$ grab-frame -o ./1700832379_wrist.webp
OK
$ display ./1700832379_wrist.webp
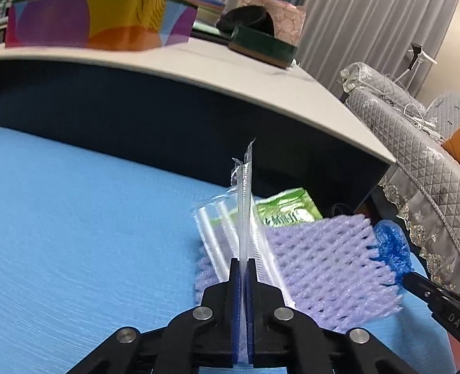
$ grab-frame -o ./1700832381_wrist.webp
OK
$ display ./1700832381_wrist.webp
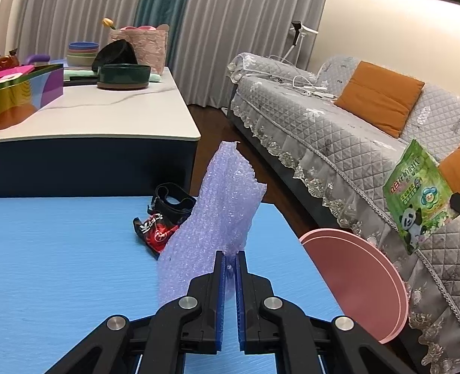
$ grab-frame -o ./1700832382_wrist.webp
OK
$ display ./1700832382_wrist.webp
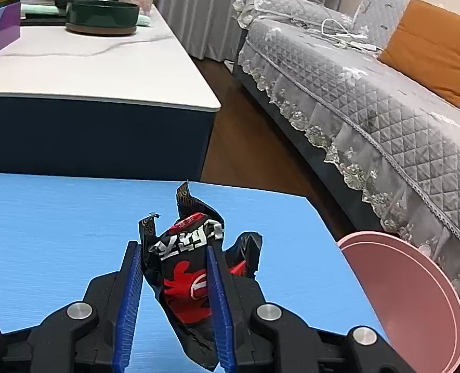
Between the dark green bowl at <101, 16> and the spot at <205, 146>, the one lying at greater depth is the dark green bowl at <101, 16>.
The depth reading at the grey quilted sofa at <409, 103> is 678 mm.
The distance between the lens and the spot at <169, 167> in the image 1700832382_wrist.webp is 347 mm.
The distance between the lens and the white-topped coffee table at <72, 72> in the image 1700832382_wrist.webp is 315 mm.
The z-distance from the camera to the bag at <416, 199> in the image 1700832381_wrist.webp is 211 mm.
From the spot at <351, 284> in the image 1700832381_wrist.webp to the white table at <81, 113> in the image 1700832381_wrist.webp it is 619 mm.
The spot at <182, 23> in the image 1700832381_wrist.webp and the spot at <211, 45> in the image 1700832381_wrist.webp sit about 337 mm from each other.
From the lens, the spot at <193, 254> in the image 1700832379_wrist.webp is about 176 mm away.
